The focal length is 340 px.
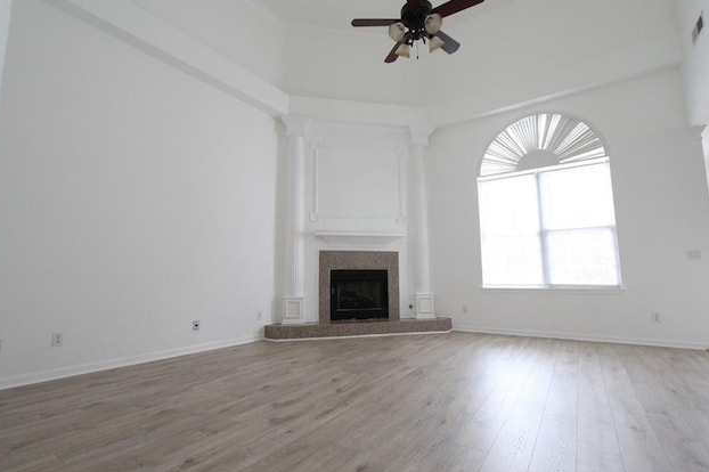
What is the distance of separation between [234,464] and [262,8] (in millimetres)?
6315

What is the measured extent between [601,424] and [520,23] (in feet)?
19.5

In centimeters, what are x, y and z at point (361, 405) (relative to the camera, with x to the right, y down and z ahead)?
(5, 118, 241)

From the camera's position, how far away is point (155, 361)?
379 cm

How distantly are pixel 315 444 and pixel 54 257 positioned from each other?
3047 mm

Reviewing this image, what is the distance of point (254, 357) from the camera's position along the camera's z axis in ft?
13.0

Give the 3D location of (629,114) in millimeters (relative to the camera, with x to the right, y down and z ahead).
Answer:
(3808, -1681, 4743)

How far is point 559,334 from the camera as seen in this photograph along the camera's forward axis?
16.2ft

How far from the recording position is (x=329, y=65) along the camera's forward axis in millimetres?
6151

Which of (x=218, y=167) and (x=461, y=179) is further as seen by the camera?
(x=461, y=179)

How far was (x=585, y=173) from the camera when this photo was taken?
5092mm

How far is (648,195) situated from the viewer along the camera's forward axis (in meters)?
4.55

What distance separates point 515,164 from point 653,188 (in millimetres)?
1780

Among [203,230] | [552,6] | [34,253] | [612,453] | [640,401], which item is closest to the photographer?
[612,453]

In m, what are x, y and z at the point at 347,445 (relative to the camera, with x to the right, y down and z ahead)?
(-0.04, 1.11, 1.84)

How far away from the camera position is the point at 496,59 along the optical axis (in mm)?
5800

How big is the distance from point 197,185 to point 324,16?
3.73 metres

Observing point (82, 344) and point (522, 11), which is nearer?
point (82, 344)

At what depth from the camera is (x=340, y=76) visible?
616cm

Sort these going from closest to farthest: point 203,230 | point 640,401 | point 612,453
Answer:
point 612,453 → point 640,401 → point 203,230

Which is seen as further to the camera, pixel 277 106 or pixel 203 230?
pixel 277 106

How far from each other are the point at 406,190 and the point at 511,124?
6.62 ft

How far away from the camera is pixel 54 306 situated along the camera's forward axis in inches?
125
